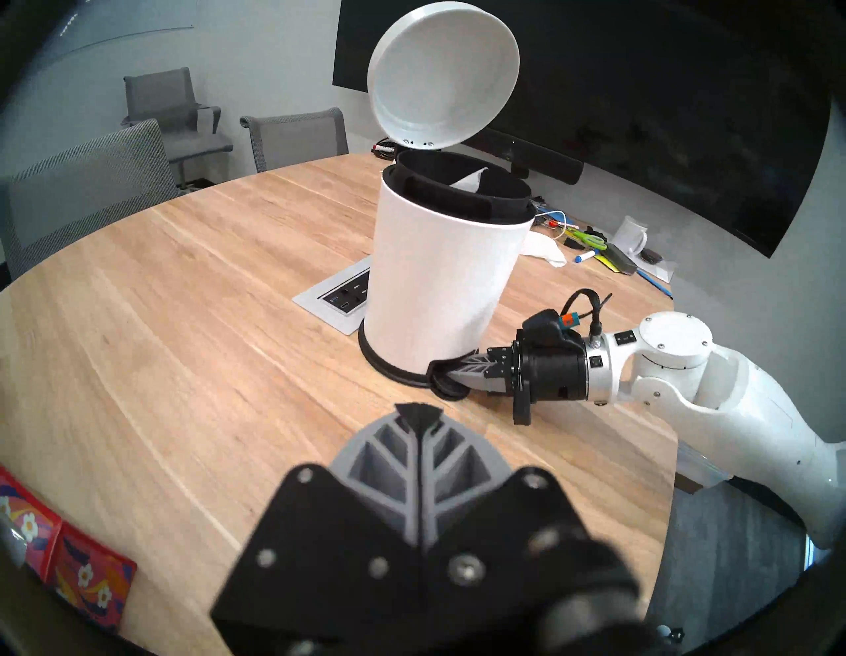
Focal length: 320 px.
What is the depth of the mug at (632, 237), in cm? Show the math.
Real span ≈ 9.7 cm
Opposite edges: (618, 229), (645, 245)
Apparent span = sqrt((645 - 618)^2 + (245 - 229)^2) = 31 px
Depth = focal length * real span / apparent span = 320 * 9.7 / 31 = 100.1 cm
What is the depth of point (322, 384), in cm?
39.8
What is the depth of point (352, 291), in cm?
54.6
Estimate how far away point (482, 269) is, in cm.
31.6
